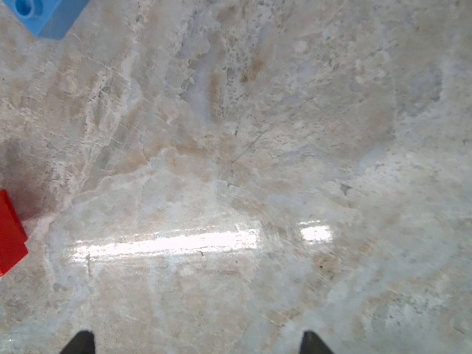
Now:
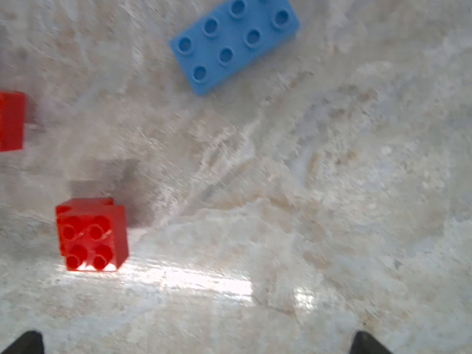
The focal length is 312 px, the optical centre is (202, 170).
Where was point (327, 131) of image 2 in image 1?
[221, 41]
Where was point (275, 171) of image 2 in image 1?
[172, 111]
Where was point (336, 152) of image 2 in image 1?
[239, 66]
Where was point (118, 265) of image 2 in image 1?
[5, 268]
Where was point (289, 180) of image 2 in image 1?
[192, 118]
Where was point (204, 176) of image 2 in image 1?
[94, 138]
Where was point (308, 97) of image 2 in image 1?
[186, 2]
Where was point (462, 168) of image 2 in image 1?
[404, 44]
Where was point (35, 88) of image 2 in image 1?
out of view
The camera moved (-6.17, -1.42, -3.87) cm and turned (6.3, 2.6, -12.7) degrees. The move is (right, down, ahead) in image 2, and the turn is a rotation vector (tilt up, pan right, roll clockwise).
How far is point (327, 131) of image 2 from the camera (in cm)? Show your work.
Match in image 1: (221, 41)
Lens distortion: small, but non-square pixels can throw off triangulation
Depth ≈ 18.3 cm
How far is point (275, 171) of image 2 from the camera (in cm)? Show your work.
Match in image 1: (172, 111)
Lens distortion: small
Without the rotation = (172, 111) rotated by (-6.3, -2.6, 12.7) degrees = (168, 139)
Shift in x = 168 - 275 = -107 px
Pixels from centre = 168 - 202 = -34 px
Depth = (focal length * move right - pixels from centre * move ahead) / shift = (312 * (-6.17) - (-34) * (-3.87)) / (-107) = (-1925.04 - 131.58) / (-107) = -2056.62 / (-107) = 19.2 cm
